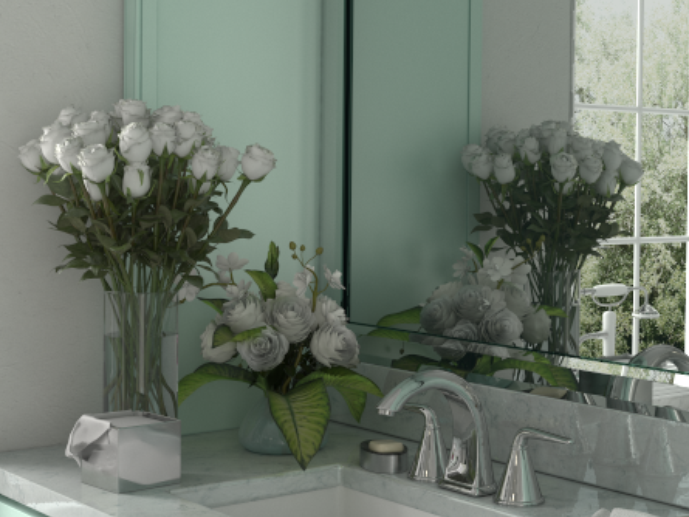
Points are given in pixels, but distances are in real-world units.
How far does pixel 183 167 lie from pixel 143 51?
24cm

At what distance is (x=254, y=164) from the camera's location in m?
2.39

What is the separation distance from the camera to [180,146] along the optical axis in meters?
2.37

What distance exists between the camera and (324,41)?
9.41 ft

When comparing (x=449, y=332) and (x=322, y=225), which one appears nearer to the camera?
(x=449, y=332)

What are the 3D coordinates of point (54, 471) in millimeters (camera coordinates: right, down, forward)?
(-492, 363, 2426)

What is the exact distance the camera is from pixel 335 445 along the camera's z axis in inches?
104

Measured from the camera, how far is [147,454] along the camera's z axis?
2285mm

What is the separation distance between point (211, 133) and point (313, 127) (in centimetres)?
41

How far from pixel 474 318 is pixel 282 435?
1.34ft

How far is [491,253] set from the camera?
8.15ft

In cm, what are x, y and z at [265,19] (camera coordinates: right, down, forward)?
(-16, -49, 280)

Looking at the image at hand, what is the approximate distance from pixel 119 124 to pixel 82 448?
56 cm

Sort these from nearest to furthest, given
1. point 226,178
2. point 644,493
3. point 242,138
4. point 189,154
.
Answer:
point 644,493, point 189,154, point 226,178, point 242,138

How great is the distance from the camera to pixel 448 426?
2.58m

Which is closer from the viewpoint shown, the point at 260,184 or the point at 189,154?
the point at 189,154

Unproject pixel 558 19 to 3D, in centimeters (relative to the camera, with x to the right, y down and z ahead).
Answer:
(37, -41, 232)

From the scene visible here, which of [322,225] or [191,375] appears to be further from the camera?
[322,225]

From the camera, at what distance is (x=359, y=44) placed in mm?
2790

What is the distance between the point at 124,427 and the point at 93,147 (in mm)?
462

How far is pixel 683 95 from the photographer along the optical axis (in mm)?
2105

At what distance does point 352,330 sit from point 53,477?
702 mm

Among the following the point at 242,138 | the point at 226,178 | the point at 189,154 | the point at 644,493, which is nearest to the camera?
the point at 644,493
